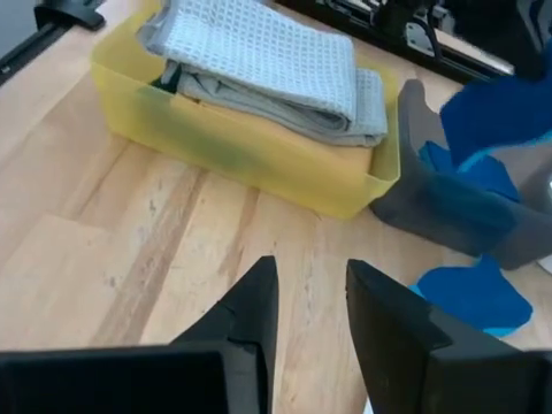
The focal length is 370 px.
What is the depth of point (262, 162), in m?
0.31
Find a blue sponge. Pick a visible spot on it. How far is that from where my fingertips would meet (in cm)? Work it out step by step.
Where the fingertips would meet: at (316, 272), depth ≈ 10.9 cm
Blue sponge: at (470, 292), depth ≈ 32.2 cm
Forward = object depth − fingertip depth = 32.2 − 10.9 = 21.3 cm
Right of the fingertips ≈ 15.6 cm
Down from the fingertips ≈ 5.4 cm
Straight-line distance = √(forward² + right² + down²) = √(21.3² + 15.6² + 5.4²) = 26.9 cm
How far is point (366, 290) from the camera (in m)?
0.09
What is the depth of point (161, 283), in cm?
25.2
